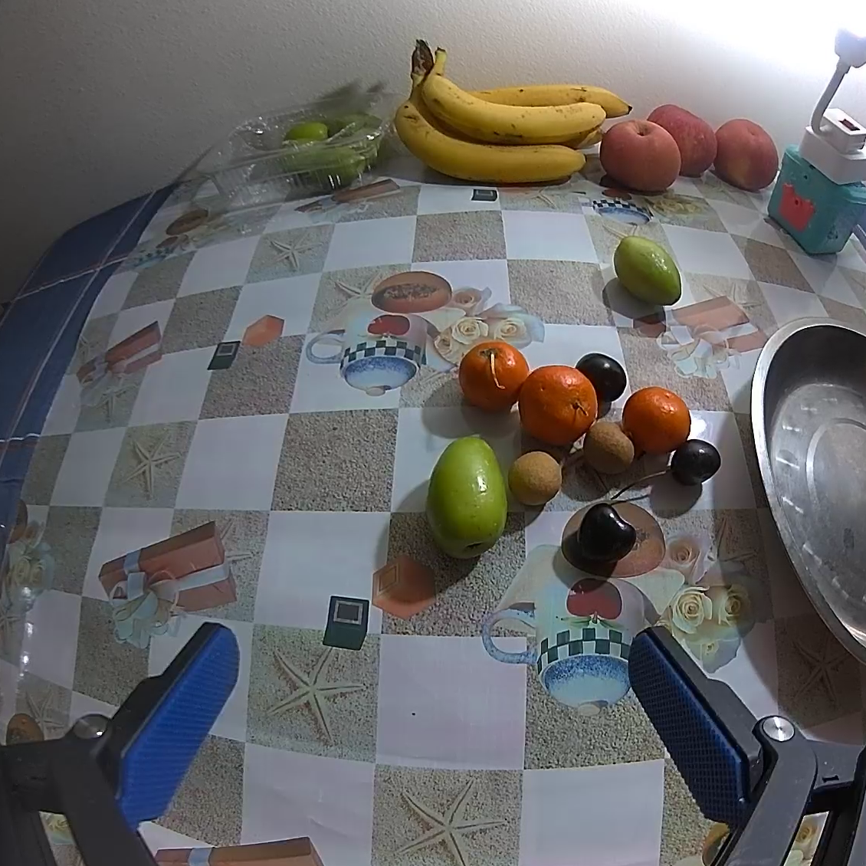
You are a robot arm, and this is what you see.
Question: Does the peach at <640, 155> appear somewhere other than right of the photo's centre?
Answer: no

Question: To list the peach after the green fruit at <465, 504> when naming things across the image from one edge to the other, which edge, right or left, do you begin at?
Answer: left

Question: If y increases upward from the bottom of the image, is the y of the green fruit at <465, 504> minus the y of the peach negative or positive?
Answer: negative

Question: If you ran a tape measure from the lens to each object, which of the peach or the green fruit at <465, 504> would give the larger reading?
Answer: the peach

